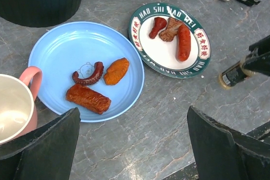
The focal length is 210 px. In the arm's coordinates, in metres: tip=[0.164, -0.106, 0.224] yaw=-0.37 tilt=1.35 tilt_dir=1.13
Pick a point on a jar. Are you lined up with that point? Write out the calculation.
Jar: at (232, 75)
Spot straight below the gripper: (95, 156)
Offset right in the image ≈ 0.239 m
Offset up in the image ≈ 0.146 m
Image right, in the arm's axes = (cos(yaw), sin(yaw)) = (cos(-0.37), sin(-0.37)) = (0.932, -0.362)
Image up, in the arm's axes = (-sin(yaw), cos(yaw)) = (0.362, 0.932)
Move = offset right × image right + offset up × image up = 0.239 × (0.932, -0.362) + 0.146 × (0.362, 0.932) = (0.276, 0.050) m
Target = tip + move = (0.164, -0.106) + (0.276, 0.050) = (0.440, -0.056) m
Length of the move = √(0.276² + 0.050²) = 0.280 m
Lined up (within 0.02 m)? 0.280 ≥ 0.02, so no
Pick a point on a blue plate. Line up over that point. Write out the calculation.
Blue plate: at (73, 54)
Spot straight below the gripper: (95, 156)
Offset right in the image ≈ -0.056 m
Offset up in the image ≈ 0.179 m
Image right, in the arm's axes = (cos(yaw), sin(yaw)) = (cos(-0.37), sin(-0.37)) = (0.932, -0.362)
Image up, in the arm's axes = (-sin(yaw), cos(yaw)) = (0.362, 0.932)
Move = offset right × image right + offset up × image up = -0.056 × (0.932, -0.362) + 0.179 × (0.362, 0.932) = (0.013, 0.187) m
Target = tip + move = (0.164, -0.106) + (0.013, 0.187) = (0.177, 0.081) m
Length of the move = √(0.013² + 0.187²) = 0.187 m
Lined up before the move (within 0.02 m)? 0.187 ≥ 0.02, so no
